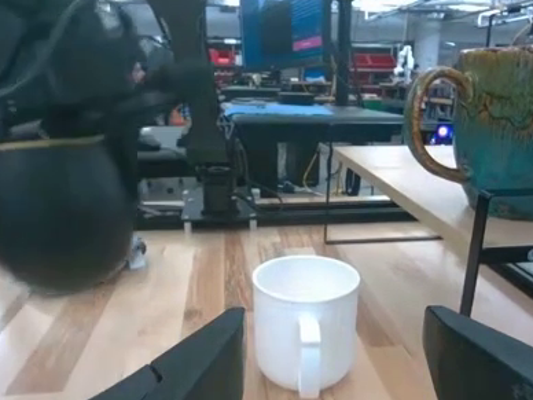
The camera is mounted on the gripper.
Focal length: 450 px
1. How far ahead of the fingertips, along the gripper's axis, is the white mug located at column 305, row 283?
26 centimeters
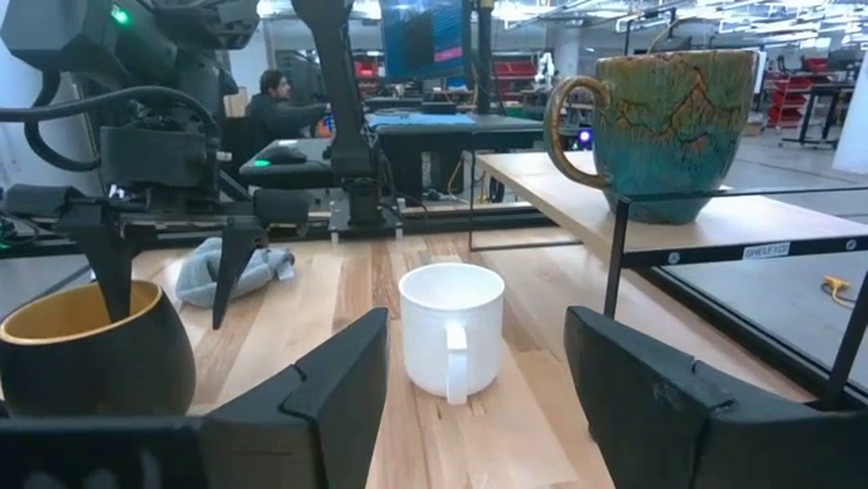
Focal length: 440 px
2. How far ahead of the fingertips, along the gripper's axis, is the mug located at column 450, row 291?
26 centimeters
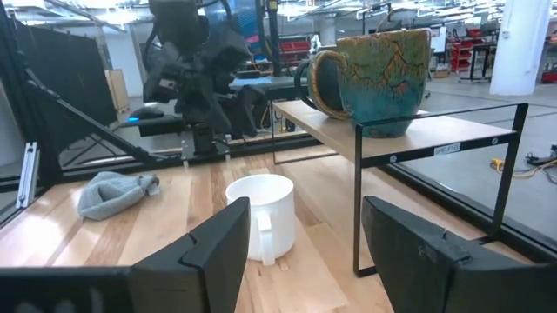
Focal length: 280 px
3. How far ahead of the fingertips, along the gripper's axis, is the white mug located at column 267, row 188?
26 centimeters
